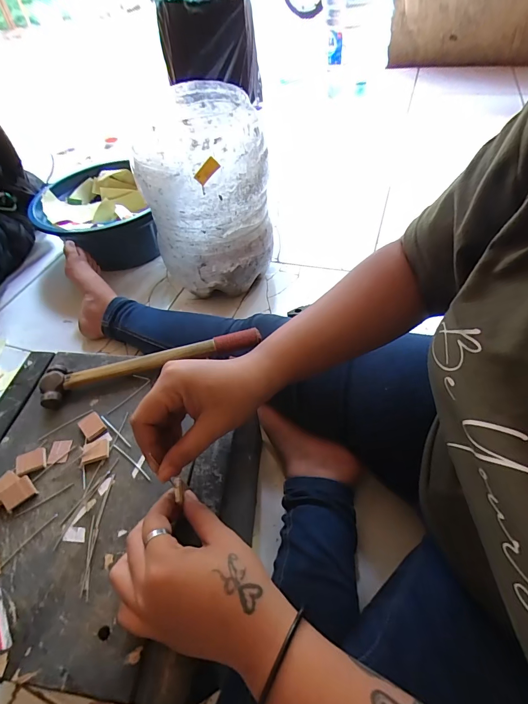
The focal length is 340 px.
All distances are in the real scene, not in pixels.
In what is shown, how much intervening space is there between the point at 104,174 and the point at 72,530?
3.116 ft

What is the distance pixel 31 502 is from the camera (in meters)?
0.31

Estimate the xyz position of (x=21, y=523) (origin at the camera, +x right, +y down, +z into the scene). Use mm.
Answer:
(-209, 147, 296)

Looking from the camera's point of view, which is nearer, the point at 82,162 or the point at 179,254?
the point at 179,254

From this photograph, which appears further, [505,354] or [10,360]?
[10,360]

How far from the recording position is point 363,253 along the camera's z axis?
2602 millimetres

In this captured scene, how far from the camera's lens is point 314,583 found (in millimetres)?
348

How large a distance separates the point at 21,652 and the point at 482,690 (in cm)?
32.0

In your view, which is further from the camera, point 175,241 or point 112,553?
point 175,241

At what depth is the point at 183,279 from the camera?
2.356ft

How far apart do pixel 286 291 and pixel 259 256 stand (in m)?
0.11

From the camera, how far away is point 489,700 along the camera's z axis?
231 mm

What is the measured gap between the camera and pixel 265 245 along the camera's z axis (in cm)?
71.0

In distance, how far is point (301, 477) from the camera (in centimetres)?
45.1

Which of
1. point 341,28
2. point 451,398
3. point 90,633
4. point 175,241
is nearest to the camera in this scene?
point 451,398

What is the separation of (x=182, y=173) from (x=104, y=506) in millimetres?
472

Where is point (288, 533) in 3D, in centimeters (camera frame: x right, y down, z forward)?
(2.9, 21.1, 40.0)

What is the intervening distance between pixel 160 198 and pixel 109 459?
428 mm

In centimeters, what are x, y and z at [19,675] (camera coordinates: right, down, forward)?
(-16.5, 21.8, 23.2)

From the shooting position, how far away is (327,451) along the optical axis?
1.497ft

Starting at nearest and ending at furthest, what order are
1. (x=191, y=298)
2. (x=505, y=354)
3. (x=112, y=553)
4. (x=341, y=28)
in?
(x=505, y=354) < (x=112, y=553) < (x=191, y=298) < (x=341, y=28)

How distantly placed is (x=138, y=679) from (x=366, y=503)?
0.31 m

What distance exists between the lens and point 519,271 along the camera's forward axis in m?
0.20
